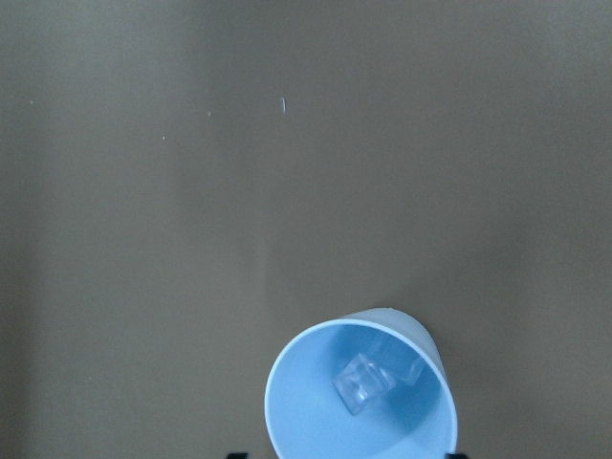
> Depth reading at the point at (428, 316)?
9.5 inches
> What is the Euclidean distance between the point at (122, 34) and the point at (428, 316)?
10.9 inches
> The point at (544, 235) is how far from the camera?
8.8 inches
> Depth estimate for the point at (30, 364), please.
13.5 inches
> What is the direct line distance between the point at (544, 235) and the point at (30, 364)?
14.5 inches
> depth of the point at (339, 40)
10.2 inches
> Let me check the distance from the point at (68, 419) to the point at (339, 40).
12.9 inches
